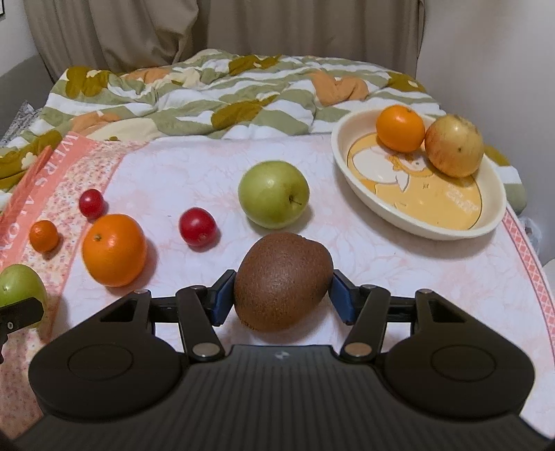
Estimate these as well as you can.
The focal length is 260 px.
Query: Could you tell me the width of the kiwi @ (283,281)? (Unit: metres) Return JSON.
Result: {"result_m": 0.044}
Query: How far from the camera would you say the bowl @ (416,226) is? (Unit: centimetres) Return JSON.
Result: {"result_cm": 17.3}
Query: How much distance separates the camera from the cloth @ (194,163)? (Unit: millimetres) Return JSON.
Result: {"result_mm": 272}
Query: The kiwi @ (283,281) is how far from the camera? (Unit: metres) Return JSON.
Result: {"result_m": 0.115}
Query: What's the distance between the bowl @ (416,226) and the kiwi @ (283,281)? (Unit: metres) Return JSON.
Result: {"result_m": 0.117}
